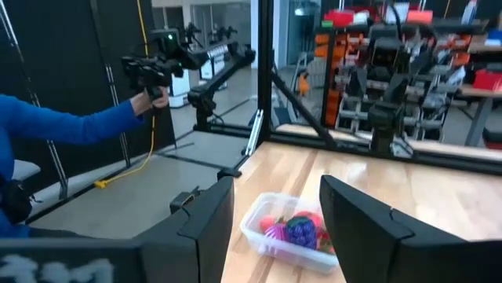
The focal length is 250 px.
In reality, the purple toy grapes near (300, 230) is 4.4 cm wide.
